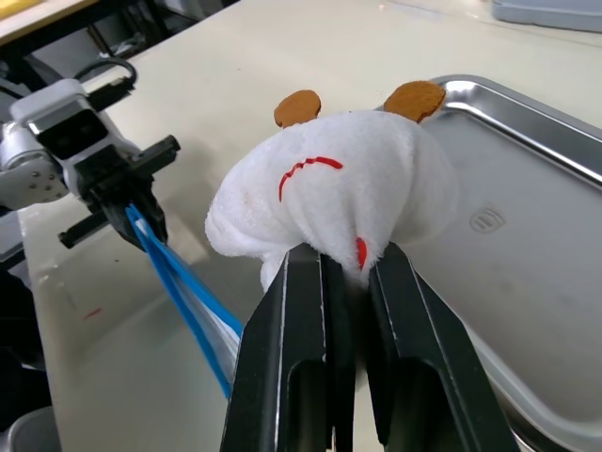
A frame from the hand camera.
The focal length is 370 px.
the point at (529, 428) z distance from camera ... 18.5 cm.
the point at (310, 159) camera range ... 8.5 cm.
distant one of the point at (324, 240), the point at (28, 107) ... The point at (28, 107).
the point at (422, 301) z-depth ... 6.4 cm.
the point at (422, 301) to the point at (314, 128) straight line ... 5.1 cm.
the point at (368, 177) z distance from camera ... 7.9 cm.
